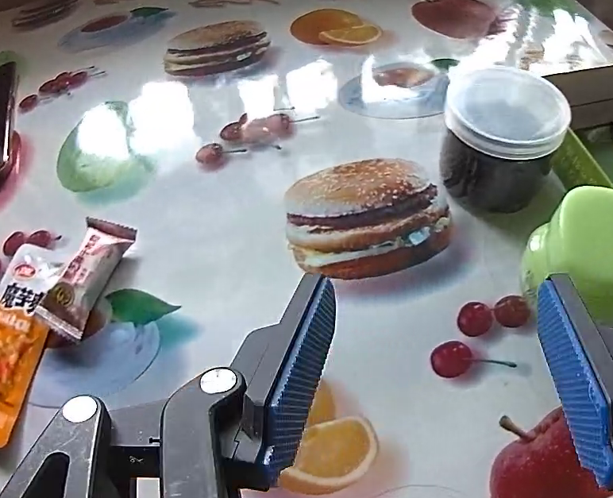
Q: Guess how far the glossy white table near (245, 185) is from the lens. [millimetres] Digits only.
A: 298
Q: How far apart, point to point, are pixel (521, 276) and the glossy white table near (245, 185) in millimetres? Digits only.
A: 168
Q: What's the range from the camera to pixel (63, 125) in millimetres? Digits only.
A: 345
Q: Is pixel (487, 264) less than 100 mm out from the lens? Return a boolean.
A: false
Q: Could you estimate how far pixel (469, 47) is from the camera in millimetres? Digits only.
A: 367
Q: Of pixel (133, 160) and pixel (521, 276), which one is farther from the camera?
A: pixel (133, 160)
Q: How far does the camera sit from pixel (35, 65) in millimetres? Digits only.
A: 406
